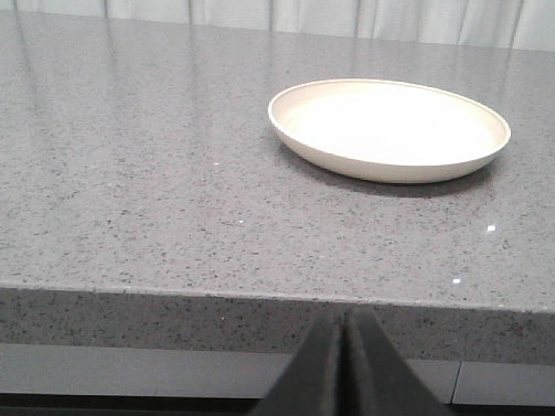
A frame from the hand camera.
Is the gripper currently to the right of the white plate, so that it must move left?
[1] Yes
[2] No
2
remaining fingertip advance to the white plate?
[1] 37 centimeters
[2] 18 centimeters
1
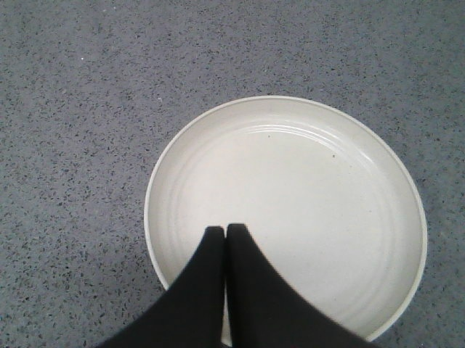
Is the gripper currently to the right of the white plate, so that it must move left?
[1] No
[2] Yes
1
remaining fingertip advance to the white plate?
[1] 26 centimeters
[2] 45 centimeters
[3] 15 centimeters
3
